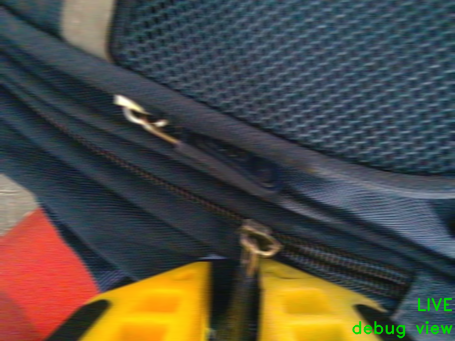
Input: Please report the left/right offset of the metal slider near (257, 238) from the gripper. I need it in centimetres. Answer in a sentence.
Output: I'd say 0.8 cm right.
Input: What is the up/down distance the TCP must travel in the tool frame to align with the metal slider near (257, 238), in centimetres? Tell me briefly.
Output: Around 2.0 cm up, I think.
